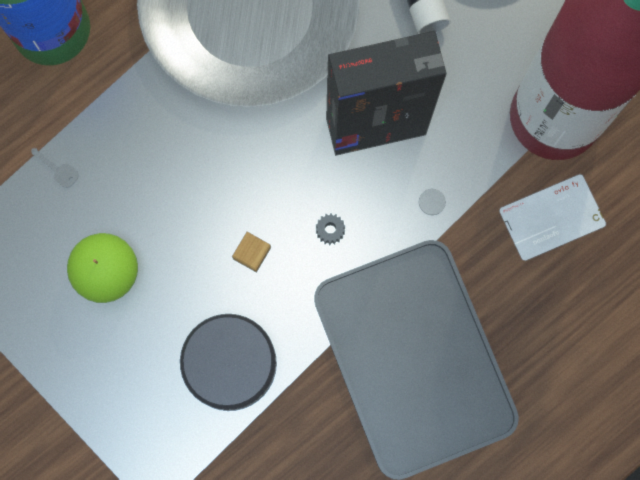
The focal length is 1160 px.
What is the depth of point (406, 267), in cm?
107.0
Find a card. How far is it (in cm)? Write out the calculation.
Position in the image: (552, 217)
Edge pixels: (511, 235), (593, 199)
Apparent size = √((593 − 511)² + (235 − 199)²) = 90 px
Physical size ≈ 8.5 cm
Depth = focal length × physical size ÷ apparent size = 1160 × 8.5 ÷ 90 = 109.6 cm
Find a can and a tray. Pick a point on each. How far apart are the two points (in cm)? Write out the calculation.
Can: at (228, 362), depth ≈ 102.1 cm
Tray: at (415, 359), depth ≈ 105.4 cm
Difference in the image plane ≈ 16.7 cm
Depth difference = 105.4 − 102.1 = 3.3 cm
Distance = √(difference in the image plane² + depth difference²) = √(16.7² + 3.3²) = 17.0 cm
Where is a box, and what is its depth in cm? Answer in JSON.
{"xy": [383, 92], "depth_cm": 93.3}
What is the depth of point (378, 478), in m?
1.037
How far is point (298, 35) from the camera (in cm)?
111.1
